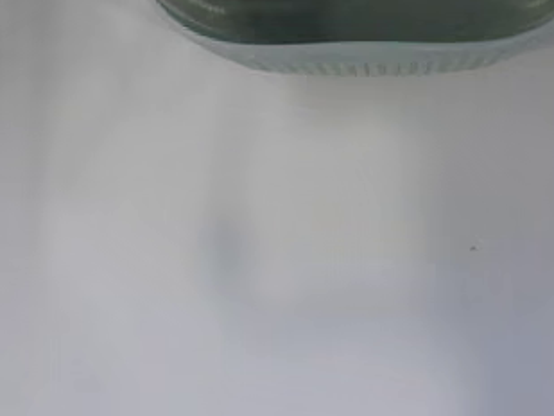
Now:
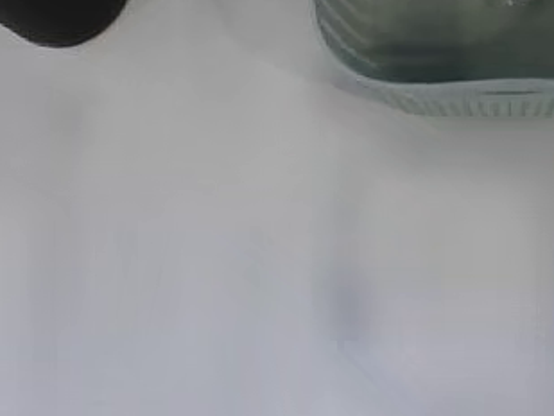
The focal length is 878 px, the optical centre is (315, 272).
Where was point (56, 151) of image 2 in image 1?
out of view
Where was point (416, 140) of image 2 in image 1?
[271, 97]
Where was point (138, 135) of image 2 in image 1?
out of view
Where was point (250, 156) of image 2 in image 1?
[82, 114]
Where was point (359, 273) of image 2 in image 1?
[211, 247]
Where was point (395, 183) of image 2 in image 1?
[248, 146]
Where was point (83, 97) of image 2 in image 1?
out of view
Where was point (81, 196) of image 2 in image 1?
out of view
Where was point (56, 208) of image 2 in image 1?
out of view
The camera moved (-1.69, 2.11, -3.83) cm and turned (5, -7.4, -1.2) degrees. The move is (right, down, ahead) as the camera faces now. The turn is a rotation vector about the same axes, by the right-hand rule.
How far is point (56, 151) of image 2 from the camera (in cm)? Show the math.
Same point in image 1: out of view, so can't triangulate
Depth by eye ~ 45.2 cm
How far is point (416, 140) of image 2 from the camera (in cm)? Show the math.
Same point in image 1: (271, 97)
Lens distortion: small
Without the rotation = (271, 97) rotated by (-5, 7.4, 1.2) degrees = (387, 176)
Parallax in y = 176 - 140 = 36 px
Pixels from centre = 176 - 272 = -96 px
Depth = (focal length * move down - pixels from centre * move ahead) / parallax = (878 * 2.11 - (-96) * (-3.83)) / 36 = (1852.58 - 367.68) / 36 = 1484.9 / 36 = 41.2 cm
